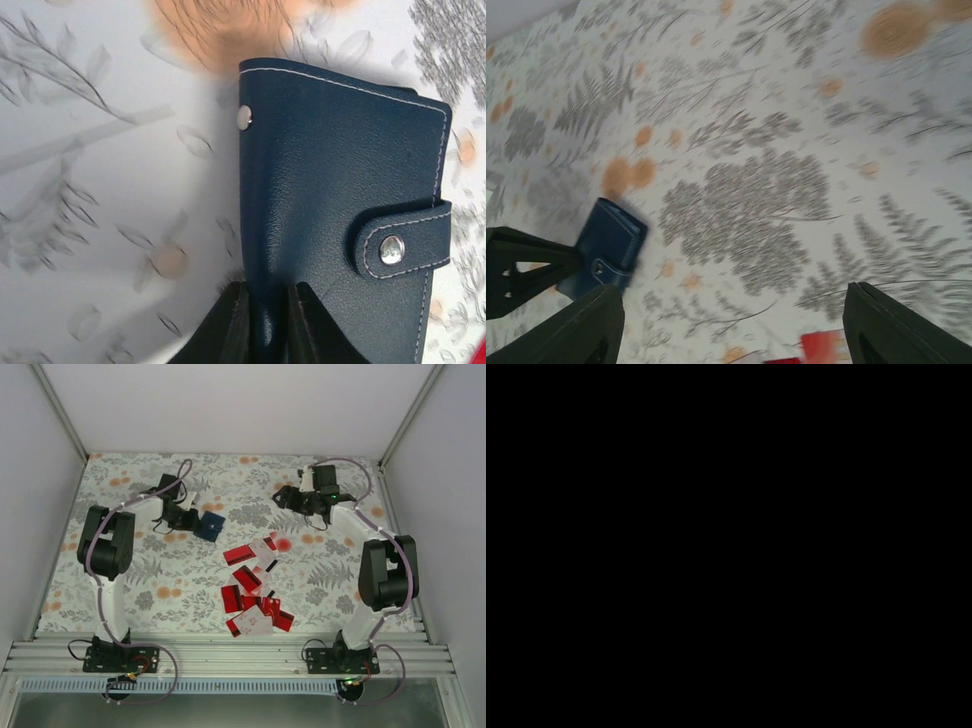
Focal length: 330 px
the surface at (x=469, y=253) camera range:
0.144 m
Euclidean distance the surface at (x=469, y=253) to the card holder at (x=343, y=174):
0.095 m
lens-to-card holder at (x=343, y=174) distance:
0.096 m
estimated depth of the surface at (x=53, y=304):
0.084 m
